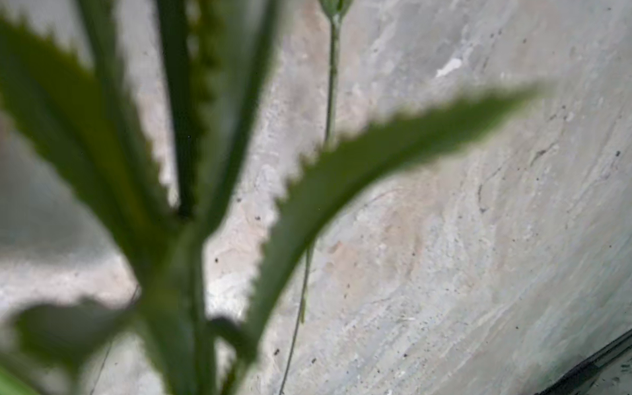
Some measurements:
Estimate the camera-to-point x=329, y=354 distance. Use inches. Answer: approx. 7.9 inches
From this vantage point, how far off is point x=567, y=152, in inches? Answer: approx. 9.9 inches
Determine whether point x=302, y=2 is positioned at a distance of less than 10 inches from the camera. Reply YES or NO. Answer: YES
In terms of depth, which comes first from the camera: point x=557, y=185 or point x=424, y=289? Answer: point x=424, y=289
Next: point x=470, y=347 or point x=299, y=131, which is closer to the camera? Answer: point x=299, y=131
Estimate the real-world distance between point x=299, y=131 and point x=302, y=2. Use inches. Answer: approx. 1.3 inches
